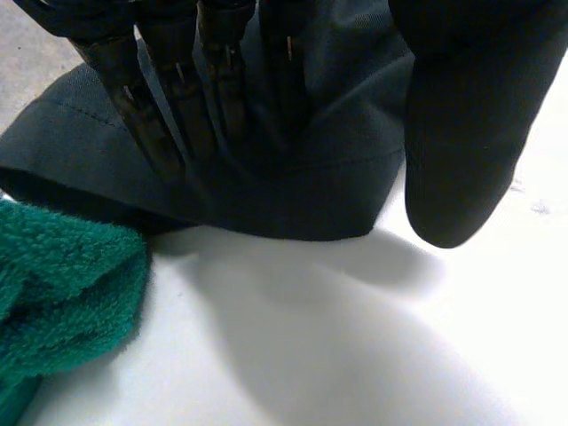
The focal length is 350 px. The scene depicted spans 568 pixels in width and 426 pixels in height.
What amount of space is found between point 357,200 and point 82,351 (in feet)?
0.428

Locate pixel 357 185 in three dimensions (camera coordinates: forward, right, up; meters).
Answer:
(0.146, 0.030, 0.013)

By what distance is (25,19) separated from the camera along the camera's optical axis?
52.6cm

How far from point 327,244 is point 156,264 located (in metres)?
0.084

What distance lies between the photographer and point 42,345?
0.131 meters

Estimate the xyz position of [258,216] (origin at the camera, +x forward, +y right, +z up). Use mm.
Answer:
(155, -12, 0)

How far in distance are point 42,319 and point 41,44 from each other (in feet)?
1.959

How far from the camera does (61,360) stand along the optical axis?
138mm

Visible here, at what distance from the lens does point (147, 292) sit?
0.535 feet

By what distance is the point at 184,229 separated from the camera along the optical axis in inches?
6.97

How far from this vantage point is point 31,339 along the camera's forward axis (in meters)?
0.128

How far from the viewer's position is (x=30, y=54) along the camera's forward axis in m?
0.543

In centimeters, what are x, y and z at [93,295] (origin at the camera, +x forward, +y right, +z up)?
(14.5, -8.0, -3.3)

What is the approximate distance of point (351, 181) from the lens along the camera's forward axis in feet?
0.478

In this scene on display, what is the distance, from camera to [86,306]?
142mm

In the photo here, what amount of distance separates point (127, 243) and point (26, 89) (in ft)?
1.859
